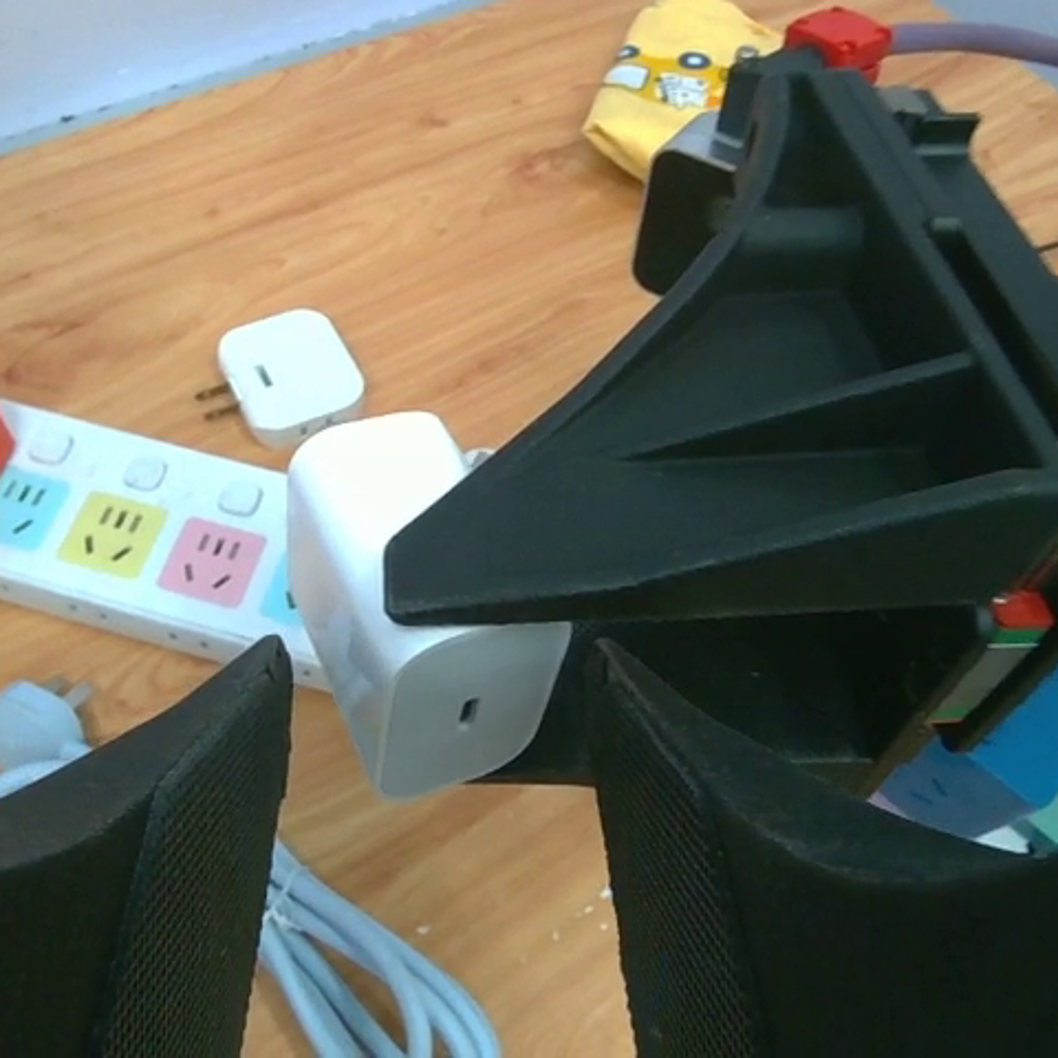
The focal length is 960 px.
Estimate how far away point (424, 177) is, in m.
0.544
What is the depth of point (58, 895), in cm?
6.2
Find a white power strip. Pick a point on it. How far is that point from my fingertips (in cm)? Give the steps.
Where the fingertips would meet: pixel (433, 657), depth ≈ 14.9 cm
White power strip: pixel (126, 534), depth ≈ 37.7 cm
Forward = object depth − fingertip depth = 37.7 − 14.9 = 22.8 cm
Right of the fingertips ≈ -12.3 cm
Down from the fingertips ≈ -2.0 cm
Straight-line distance = √(forward² + right² + down²) = √(22.8² + (-12.3)² + (-2.0)²) = 26.0 cm
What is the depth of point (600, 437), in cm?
13.0
